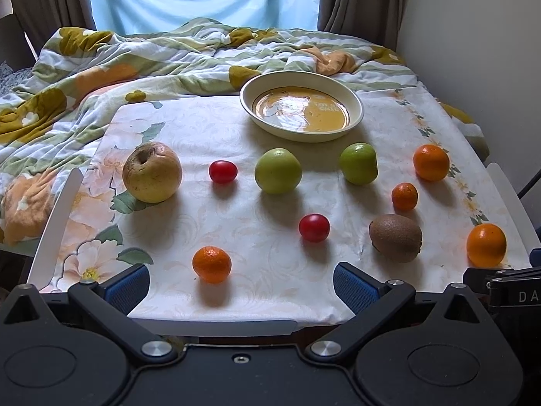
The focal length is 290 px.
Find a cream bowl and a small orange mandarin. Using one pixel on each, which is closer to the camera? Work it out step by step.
Cream bowl: at (263, 83), depth ≈ 47.8 cm
Small orange mandarin: at (212, 264), depth ≈ 25.6 cm
Compare the depths: 25.6 < 47.8
Closer: small orange mandarin
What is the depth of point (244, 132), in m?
0.42
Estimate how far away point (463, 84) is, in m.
0.81
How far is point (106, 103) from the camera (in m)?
0.77
